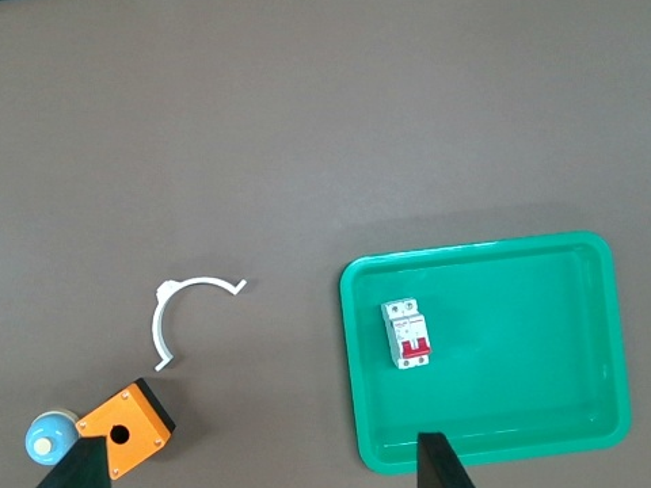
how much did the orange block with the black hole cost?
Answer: can't tell from the photo
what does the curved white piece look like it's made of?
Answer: it looks like it's made of plastic.
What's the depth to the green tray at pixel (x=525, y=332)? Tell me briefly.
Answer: Looks like 66.6 centimeters.
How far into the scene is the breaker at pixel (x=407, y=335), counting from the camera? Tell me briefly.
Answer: 59.3 centimeters, roughly.
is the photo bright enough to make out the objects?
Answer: yes, it's evenly lit
